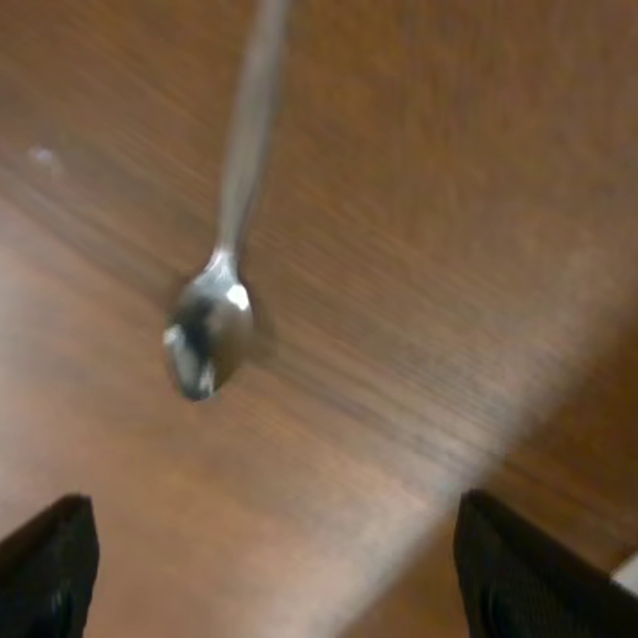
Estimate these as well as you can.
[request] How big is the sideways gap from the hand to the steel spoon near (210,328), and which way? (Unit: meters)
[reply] 0.023 m to the left
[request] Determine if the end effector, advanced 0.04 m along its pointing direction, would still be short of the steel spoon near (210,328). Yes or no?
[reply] Yes
